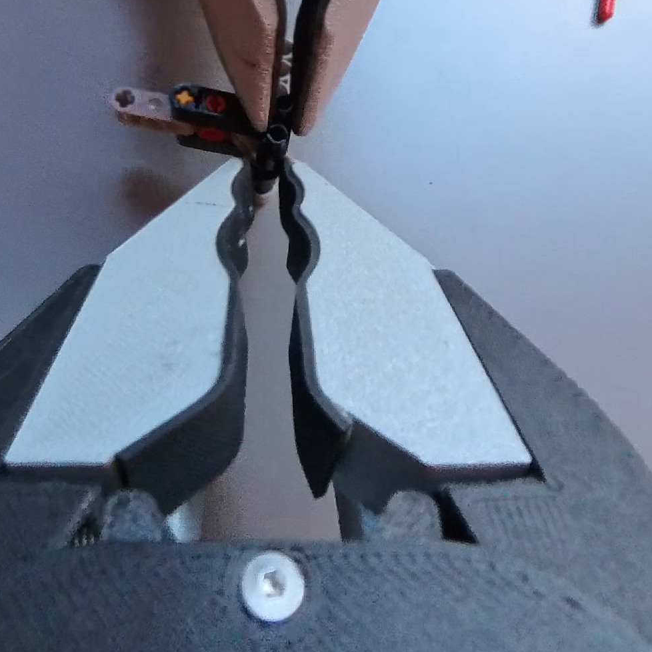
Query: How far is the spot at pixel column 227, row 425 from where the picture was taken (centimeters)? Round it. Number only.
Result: 8
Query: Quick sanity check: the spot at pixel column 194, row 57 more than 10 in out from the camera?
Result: No
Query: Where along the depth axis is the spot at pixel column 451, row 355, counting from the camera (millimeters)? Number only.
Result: 84
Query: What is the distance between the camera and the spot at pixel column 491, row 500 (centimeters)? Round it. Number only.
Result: 7
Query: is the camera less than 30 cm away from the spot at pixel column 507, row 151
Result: Yes
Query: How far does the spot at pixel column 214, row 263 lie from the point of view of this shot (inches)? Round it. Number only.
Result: 4
